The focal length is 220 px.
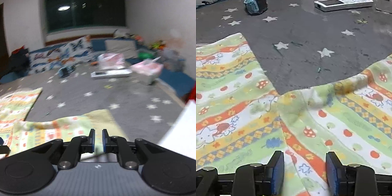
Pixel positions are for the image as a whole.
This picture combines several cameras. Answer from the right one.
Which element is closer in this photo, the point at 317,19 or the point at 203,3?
the point at 317,19

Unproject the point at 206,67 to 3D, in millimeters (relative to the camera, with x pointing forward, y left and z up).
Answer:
(276, 119, 42)

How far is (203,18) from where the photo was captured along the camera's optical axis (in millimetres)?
443

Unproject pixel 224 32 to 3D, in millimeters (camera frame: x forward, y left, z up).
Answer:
(376, 132, 123)

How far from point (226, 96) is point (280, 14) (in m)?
0.265

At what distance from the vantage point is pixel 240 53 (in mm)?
303

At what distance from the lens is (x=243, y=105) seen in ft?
0.747

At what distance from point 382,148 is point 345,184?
103 mm

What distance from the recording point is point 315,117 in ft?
0.699

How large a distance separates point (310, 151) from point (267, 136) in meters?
0.041

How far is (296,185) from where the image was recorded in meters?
0.153

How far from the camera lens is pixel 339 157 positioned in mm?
177

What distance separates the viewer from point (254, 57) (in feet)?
0.957

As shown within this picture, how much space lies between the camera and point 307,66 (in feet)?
0.931

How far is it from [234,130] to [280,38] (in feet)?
0.636

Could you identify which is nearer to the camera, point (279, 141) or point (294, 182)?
point (294, 182)

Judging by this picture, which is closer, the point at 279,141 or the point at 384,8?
the point at 279,141
